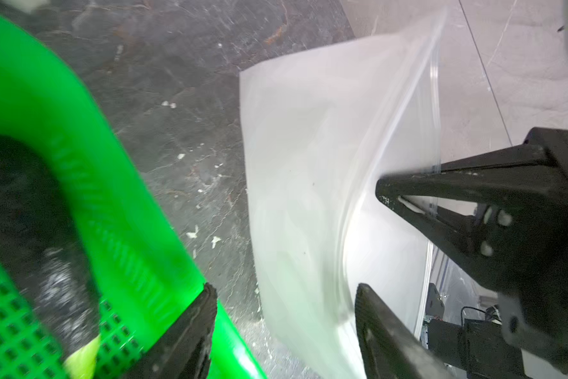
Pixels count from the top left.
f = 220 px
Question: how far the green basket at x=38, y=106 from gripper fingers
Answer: 15.4 centimetres.

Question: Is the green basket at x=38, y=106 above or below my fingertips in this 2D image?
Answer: Above.

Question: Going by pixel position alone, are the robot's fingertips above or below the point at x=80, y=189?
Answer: Below.

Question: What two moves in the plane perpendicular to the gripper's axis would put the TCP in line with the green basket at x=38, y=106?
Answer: Left: 12.7 centimetres; up: 6.9 centimetres.

